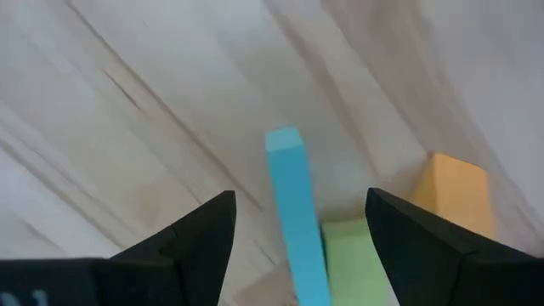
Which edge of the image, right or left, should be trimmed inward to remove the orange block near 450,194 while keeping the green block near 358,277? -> right
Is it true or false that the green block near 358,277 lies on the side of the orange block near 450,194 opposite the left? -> false
